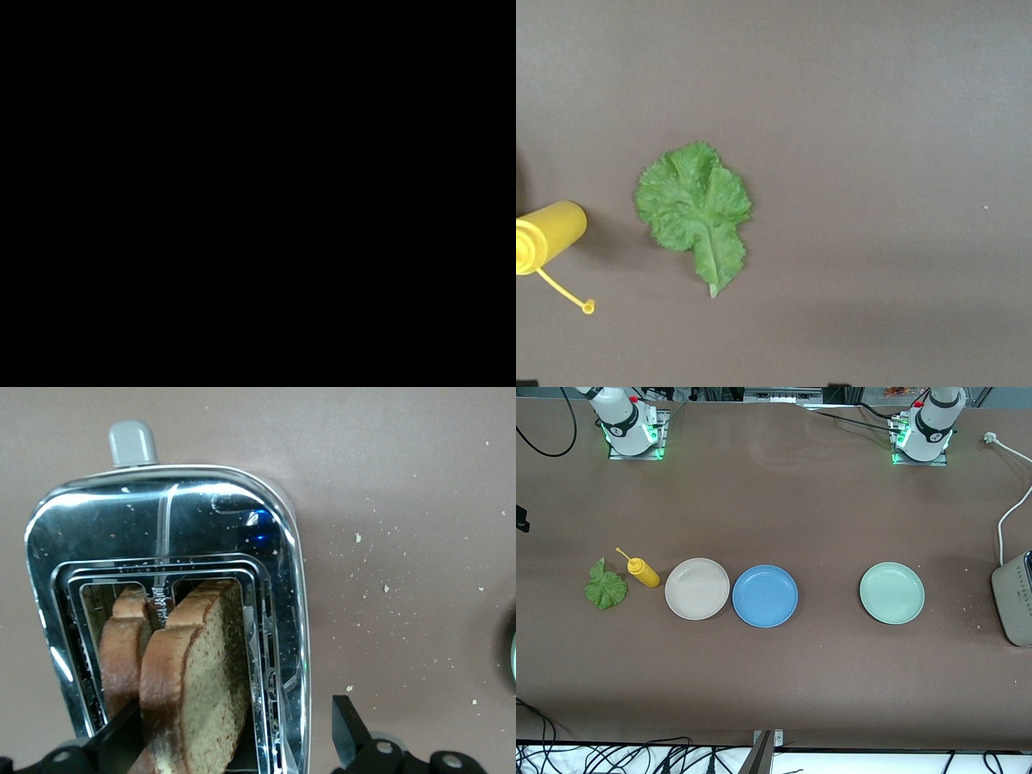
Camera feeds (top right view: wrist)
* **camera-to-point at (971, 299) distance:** 590 millimeters
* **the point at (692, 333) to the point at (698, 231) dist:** 128 millimeters
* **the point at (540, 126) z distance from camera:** 508 millimeters
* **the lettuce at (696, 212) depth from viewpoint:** 521 millimeters
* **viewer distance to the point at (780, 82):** 532 millimeters
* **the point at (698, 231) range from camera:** 522 millimeters
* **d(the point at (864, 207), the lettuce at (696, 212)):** 189 millimeters
